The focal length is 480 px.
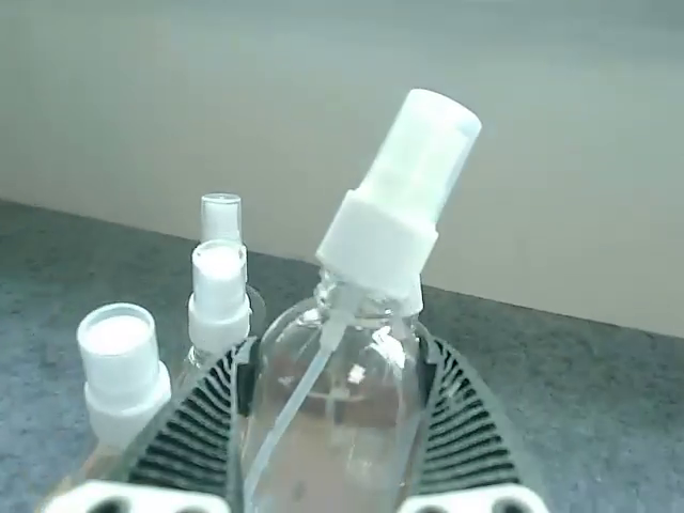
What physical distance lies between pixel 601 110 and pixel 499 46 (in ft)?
0.274

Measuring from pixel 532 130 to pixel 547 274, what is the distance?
0.118 metres

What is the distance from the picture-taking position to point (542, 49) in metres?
0.330

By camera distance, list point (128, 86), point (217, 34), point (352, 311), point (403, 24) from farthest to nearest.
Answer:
point (128, 86) → point (217, 34) → point (403, 24) → point (352, 311)

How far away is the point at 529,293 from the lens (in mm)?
407

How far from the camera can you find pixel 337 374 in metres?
0.110

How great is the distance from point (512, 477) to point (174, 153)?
1.422 feet

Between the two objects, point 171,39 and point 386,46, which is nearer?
point 386,46

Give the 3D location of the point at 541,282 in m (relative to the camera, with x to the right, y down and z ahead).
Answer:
(0.155, 0.021, 0.401)

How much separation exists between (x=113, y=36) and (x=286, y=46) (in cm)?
15.9

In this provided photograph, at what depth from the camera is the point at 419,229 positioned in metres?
0.105

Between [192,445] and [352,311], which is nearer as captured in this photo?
[192,445]

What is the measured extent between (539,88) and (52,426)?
374 mm

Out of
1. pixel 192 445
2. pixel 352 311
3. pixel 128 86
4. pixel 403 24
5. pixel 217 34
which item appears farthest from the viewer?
pixel 128 86

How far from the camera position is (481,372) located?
33.5cm

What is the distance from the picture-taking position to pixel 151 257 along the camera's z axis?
44.1cm

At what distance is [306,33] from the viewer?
367mm

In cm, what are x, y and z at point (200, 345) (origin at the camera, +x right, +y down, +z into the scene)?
(-5.7, 3.3, 17.8)

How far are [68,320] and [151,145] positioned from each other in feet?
0.585

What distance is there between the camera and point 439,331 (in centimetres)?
37.2

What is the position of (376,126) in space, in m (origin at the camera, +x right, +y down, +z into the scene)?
(0.018, -0.104, 0.384)

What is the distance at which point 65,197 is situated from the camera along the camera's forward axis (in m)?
0.504
